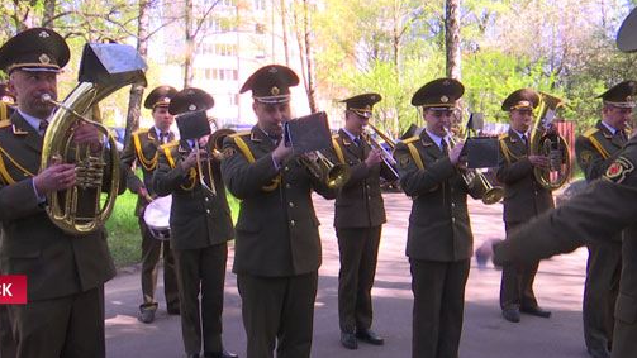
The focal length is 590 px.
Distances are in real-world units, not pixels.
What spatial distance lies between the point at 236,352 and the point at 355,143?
247 cm

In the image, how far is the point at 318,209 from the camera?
15233mm

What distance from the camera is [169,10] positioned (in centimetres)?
1999

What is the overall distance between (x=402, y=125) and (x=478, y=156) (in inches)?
781

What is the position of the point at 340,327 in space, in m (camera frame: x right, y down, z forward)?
(0.23, 1.55, 6.18)

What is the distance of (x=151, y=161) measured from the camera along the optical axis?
652 centimetres

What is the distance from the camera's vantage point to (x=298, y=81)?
14.7 ft

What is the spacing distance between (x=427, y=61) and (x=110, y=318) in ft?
79.4

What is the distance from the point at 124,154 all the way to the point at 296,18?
17.9 meters

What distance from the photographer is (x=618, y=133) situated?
17.9 ft

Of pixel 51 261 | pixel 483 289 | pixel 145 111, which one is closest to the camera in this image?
pixel 51 261

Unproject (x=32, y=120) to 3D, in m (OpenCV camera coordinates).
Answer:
(-1.60, -0.32, 3.45)

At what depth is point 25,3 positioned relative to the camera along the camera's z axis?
11.3 meters

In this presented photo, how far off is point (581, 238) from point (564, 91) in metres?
28.3

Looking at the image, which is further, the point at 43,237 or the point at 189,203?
the point at 189,203

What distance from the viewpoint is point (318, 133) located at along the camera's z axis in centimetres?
357

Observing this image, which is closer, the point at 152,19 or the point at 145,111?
the point at 152,19

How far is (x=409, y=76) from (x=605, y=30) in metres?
9.72

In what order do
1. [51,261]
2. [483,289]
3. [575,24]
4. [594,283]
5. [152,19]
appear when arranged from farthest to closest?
[575,24] → [152,19] → [483,289] → [594,283] → [51,261]

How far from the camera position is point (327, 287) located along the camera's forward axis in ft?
25.7

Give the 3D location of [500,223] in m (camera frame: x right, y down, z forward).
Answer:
(3.86, 0.94, 12.34)

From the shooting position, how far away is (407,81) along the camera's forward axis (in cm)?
2523

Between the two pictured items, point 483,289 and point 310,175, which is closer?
point 310,175
